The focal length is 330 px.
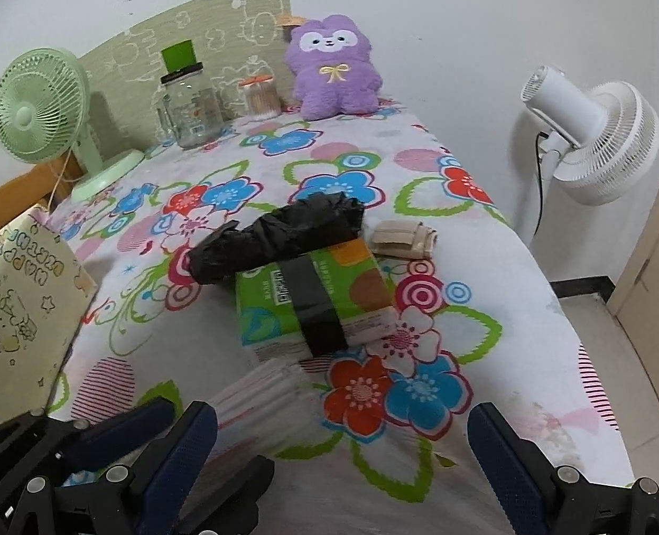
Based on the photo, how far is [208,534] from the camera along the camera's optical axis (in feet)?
0.203

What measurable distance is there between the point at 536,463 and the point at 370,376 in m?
0.089

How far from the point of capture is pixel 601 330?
0.885 m

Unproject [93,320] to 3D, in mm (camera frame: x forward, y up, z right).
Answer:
(208, -35, -190)

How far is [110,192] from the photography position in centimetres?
44.8

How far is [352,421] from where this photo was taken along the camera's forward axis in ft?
0.421

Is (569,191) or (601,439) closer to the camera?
(601,439)

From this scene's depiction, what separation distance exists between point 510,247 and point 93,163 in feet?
2.256

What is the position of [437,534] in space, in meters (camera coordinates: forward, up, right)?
(0.085, -0.097, 0.040)

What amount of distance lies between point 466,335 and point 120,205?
0.445m

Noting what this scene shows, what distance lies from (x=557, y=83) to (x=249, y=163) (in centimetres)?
52.1

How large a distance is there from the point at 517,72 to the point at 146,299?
769 mm

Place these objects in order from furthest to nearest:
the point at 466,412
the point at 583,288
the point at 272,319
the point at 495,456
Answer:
the point at 583,288 → the point at 272,319 → the point at 466,412 → the point at 495,456

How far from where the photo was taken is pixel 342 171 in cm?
30.7

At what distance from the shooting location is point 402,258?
0.660ft

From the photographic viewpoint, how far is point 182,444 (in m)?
0.079

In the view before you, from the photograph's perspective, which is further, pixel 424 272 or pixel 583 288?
pixel 583 288

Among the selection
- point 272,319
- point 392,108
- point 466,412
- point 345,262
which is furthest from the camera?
point 392,108

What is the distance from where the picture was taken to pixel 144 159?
545mm

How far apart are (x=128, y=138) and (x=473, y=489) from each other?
807mm

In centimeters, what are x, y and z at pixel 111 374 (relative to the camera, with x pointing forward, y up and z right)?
(16.6, -6.2, -14.0)

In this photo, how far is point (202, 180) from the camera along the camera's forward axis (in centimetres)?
36.2

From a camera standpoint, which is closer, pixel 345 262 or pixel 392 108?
pixel 345 262
